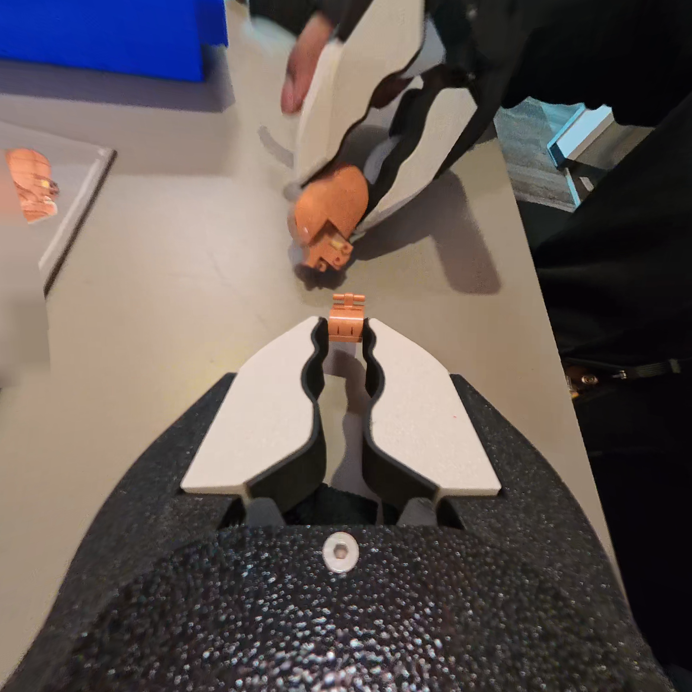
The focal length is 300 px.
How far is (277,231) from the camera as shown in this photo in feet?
0.628

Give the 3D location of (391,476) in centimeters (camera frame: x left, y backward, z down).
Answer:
(-1.0, -6.7, 2.9)

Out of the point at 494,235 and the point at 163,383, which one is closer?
the point at 163,383

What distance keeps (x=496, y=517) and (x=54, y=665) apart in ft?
0.234

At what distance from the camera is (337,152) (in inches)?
5.65

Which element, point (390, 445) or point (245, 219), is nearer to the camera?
point (390, 445)

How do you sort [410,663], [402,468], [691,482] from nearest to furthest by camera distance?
[410,663], [402,468], [691,482]

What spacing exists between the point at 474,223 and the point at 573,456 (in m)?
0.180

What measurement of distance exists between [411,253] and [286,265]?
9.0 cm

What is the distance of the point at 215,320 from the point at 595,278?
27.7cm

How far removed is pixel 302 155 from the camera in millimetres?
144

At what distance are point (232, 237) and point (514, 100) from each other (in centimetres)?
31.6

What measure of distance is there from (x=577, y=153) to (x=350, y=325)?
7.992 ft

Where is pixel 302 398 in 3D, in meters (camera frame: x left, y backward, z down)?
(0.012, -0.084, 0.015)

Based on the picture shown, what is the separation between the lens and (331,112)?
0.439 feet

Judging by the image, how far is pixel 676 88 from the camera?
0.255 metres

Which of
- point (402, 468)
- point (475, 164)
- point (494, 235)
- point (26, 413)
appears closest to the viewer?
point (402, 468)

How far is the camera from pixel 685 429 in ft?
0.559

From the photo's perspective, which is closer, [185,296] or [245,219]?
[185,296]

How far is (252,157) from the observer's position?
209 millimetres

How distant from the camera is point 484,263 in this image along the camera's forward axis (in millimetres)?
229

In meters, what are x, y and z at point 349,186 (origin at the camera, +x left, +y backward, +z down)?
(-0.002, -0.156, -0.083)

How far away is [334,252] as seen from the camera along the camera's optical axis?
0.166m
